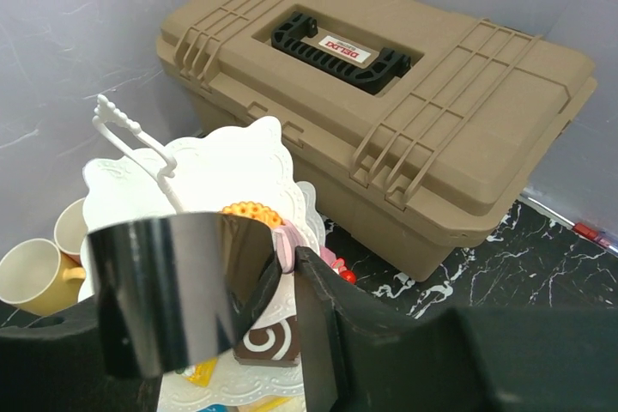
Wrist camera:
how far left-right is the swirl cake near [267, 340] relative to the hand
right: 1.5 cm
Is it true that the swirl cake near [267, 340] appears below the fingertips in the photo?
yes
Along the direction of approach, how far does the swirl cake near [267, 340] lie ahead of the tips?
2.6 cm
